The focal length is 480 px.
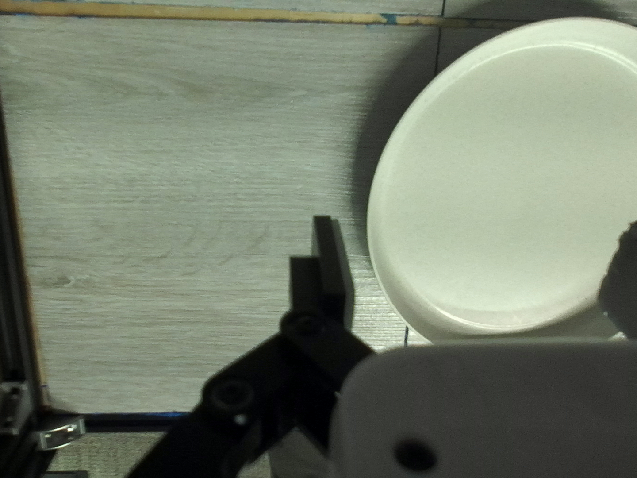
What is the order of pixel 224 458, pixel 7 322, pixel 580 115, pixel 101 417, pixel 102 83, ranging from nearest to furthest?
pixel 224 458
pixel 102 83
pixel 7 322
pixel 580 115
pixel 101 417

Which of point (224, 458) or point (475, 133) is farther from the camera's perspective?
point (475, 133)

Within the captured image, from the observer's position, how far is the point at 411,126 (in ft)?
1.120

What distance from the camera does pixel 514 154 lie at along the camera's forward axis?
361 mm

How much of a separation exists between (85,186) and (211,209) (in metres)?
0.090

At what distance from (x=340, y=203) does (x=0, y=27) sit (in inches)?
9.90

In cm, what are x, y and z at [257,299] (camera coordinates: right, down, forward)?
(-4.8, 4.7, 36.8)

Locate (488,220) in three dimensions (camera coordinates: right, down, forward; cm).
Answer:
(12.8, -1.4, 37.4)

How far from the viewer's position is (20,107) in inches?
11.88

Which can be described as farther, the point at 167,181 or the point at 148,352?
the point at 148,352

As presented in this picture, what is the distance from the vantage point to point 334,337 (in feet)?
0.335

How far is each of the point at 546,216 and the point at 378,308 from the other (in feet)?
0.475

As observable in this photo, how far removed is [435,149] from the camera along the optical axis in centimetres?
35.1

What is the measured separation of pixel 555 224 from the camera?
0.383 m

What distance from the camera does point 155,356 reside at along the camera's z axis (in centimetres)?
37.1

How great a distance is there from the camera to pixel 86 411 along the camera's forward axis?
14.87 inches

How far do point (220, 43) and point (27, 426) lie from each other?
31.3 centimetres
